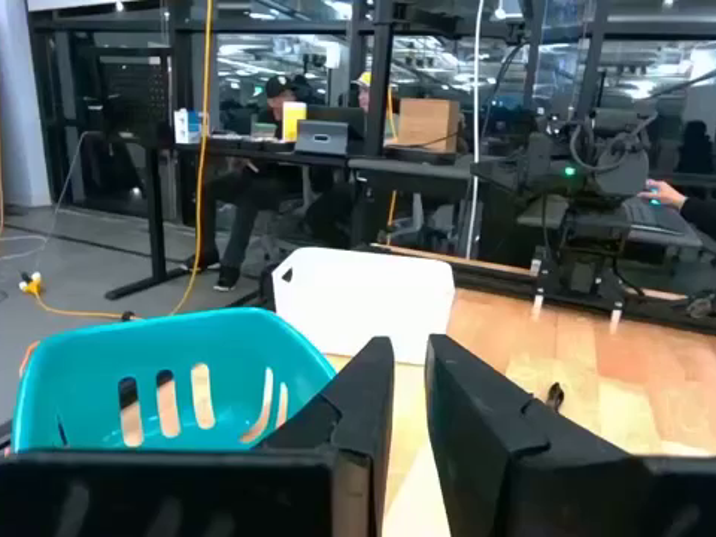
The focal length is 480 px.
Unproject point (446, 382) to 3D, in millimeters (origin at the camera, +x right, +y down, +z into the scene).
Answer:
(16, 20, 84)

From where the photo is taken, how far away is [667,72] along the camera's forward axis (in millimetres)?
2801

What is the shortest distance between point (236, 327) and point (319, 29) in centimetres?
328.1

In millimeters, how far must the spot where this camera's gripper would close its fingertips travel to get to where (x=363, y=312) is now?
390

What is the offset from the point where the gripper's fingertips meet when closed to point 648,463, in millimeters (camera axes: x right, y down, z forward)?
(10, -5, -73)

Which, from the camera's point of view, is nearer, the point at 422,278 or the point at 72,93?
the point at 422,278

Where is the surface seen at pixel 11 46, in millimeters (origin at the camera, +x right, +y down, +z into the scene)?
(-2609, -1667, 3665)

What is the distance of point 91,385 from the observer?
1.115 feet

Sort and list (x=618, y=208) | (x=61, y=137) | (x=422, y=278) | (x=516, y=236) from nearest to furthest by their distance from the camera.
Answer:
(x=422, y=278)
(x=618, y=208)
(x=516, y=236)
(x=61, y=137)

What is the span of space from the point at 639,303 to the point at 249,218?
227.9 centimetres

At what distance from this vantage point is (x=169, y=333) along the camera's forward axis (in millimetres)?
372

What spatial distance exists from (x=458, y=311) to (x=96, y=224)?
4.03 m

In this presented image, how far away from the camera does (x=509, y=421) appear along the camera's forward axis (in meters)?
0.07

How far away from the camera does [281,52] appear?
131.80 inches

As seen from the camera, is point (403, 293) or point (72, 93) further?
point (72, 93)

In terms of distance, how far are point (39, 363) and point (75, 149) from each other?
14.039ft

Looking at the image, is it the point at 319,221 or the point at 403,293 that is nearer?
the point at 403,293

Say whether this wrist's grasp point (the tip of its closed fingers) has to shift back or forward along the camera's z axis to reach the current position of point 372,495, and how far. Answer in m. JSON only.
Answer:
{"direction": "back", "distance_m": 0.058}

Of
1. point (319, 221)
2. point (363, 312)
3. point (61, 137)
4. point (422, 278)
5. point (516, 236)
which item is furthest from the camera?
point (61, 137)

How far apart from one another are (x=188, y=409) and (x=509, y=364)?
13.19 inches

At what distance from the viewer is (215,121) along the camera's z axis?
2.26 metres

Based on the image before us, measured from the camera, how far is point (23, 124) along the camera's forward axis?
387.3cm

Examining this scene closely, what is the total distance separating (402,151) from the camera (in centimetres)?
126.5

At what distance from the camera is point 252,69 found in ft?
11.29

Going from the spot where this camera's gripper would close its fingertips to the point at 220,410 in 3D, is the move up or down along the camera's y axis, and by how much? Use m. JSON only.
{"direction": "down", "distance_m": 0.095}

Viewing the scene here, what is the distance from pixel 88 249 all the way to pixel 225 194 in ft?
4.36

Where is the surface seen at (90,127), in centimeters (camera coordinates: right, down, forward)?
(-204.7, -107.8, 371.9)
